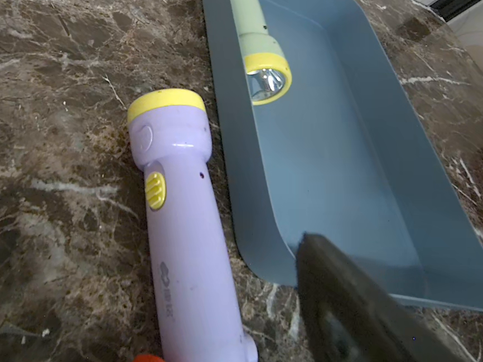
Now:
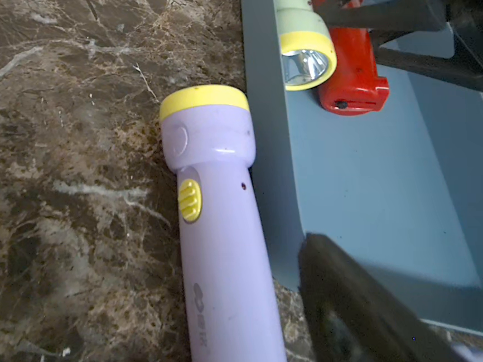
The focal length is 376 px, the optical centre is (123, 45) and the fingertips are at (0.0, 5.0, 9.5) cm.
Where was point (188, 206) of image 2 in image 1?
[154, 195]
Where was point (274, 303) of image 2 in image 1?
[229, 275]
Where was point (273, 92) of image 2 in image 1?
[241, 106]
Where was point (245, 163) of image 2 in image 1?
[203, 156]
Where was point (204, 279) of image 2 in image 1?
[169, 257]
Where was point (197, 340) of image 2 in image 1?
[164, 312]
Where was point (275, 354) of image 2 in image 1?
[231, 318]
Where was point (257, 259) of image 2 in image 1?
[214, 238]
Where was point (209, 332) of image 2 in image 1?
[174, 303]
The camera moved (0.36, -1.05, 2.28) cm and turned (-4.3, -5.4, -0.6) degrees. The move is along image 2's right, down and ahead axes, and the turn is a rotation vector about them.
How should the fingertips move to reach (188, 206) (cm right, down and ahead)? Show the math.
Match in image 1: (154, 195)
Lens distortion: small
With the camera's turn undone = (154, 195) rotated by (4.3, 5.4, 0.6) degrees = (187, 165)
Parallax in y = 165 − 206 = -41 px
Pixels from centre = 165 − 45 = 120 px
Depth = (focal length × move down − pixels from centre × move ahead) ÷ parallax = (376 × (-1.05) − 120 × 2.28) ÷ (-41) = (-394.8 − 273.6) ÷ (-41) = -668.4 ÷ (-41) = 16.3 cm
Right of the camera ≈ 2.8 cm
Down from the camera ≈ 6.5 cm
From the fingertips = (right, down, depth) − fingertips = (2.8, 6.5, 16.3) − (0.0, 5.0, 9.5) = (2.8, 1.5, 6.8) cm
Is that point where the fingertips would close? no
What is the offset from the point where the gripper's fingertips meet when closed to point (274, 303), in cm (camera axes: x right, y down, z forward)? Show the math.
Match in image 1: (229, 275)
Lens distortion: small
With the camera's turn undone = (229, 275) rotated by (4.3, 5.4, 0.6) degrees = (261, 245)
Parallax in y = 245 − 303 = -58 px
Pixels from centre = 245 − 45 = 200 px
Depth = (focal length × move down − pixels from centre × move ahead) ÷ parallax = (376 × (-1.05) − 200 × 2.28) ÷ (-58) = (-394.8 − 456) ÷ (-58) = -850.8 ÷ (-58) = 14.7 cm
Right of the camera ≈ 5.9 cm
Down from the camera ≈ 9.4 cm
From the fingertips = (right, down, depth) − fingertips = (5.9, 9.4, 14.7) − (0.0, 5.0, 9.5) = (5.9, 4.4, 5.2) cm
Is that point where the fingertips would close? no
